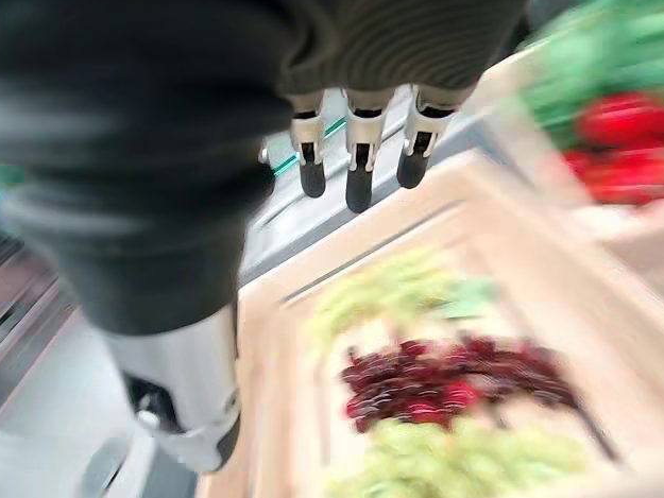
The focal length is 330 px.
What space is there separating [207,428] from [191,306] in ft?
0.105

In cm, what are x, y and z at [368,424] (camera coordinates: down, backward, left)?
(16.4, -30.8, -3.4)

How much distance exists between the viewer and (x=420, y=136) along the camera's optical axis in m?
0.155

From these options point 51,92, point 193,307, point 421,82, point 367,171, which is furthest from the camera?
point 367,171

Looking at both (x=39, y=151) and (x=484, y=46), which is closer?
(x=39, y=151)

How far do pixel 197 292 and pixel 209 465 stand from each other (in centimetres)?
4.8

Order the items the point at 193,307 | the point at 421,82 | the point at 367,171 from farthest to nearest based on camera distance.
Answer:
the point at 367,171 → the point at 421,82 → the point at 193,307

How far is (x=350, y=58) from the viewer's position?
7.2cm

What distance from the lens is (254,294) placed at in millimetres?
495

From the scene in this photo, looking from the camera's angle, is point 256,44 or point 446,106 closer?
point 256,44

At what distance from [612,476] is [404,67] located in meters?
0.247

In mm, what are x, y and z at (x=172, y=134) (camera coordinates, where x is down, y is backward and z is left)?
(-16, -46, 22)

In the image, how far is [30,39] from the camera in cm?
3.7

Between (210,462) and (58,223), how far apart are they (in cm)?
6.3

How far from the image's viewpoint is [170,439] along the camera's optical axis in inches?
2.76

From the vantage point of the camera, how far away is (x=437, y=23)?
0.227ft

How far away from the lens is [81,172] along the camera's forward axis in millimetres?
45

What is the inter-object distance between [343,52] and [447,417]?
0.293 meters

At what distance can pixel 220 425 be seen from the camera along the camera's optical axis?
0.074 meters

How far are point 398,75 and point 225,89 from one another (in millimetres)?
48

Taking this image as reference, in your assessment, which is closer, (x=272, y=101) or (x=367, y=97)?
(x=272, y=101)

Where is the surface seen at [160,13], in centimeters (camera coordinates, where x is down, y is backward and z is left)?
(-2.8, -4.0, 2.0)

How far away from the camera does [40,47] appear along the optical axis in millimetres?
38
